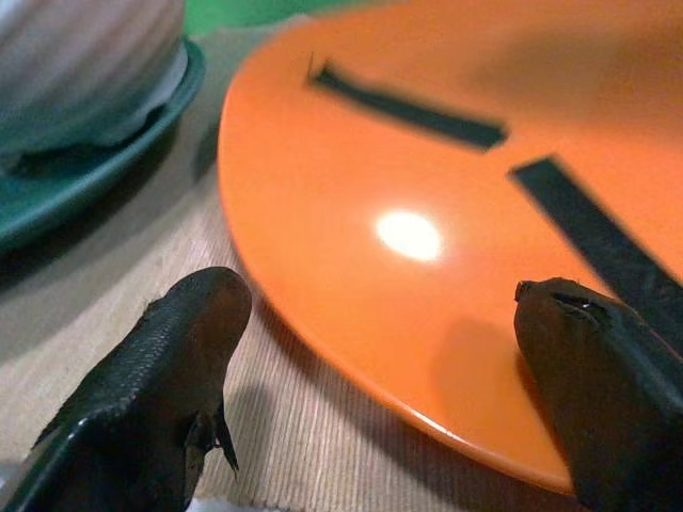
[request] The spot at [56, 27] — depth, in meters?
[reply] Approximately 0.131m.
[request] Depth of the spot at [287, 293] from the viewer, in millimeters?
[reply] That's 109mm.
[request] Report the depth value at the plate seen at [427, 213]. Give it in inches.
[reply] 5.5in.
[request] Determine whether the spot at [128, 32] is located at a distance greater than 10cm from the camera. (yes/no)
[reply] Yes
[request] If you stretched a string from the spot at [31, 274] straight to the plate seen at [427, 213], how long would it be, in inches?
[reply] About 5.7in apart.
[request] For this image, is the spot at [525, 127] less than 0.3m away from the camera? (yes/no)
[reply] Yes
